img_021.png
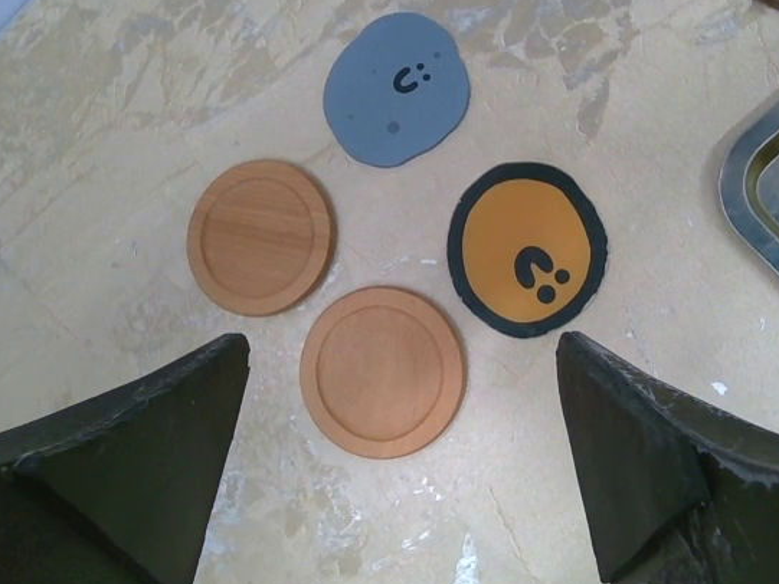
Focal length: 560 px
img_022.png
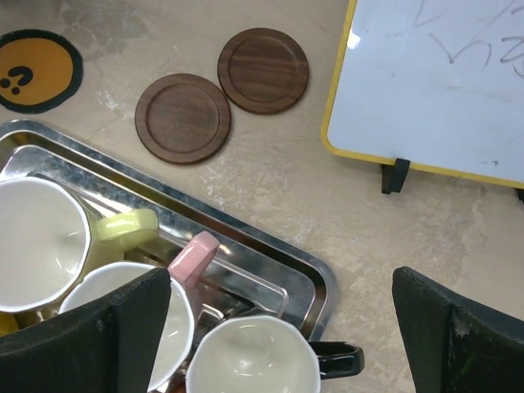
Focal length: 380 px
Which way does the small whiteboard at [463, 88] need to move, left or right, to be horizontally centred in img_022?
left
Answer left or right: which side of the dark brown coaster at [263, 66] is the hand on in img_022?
right
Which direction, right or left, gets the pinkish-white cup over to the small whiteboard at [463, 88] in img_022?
right
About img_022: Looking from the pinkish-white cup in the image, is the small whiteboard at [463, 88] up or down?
up
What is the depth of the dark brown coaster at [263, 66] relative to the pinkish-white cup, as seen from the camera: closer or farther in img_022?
farther
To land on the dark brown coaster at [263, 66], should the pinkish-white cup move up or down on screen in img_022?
up
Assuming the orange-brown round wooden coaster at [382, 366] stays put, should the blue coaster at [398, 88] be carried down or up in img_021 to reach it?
down
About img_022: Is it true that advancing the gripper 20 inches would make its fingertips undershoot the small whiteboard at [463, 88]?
no
